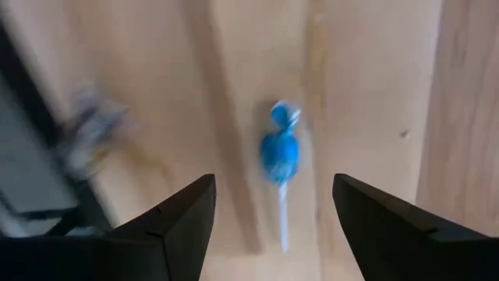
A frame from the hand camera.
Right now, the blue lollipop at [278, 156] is 0.019 metres from the gripper tips.
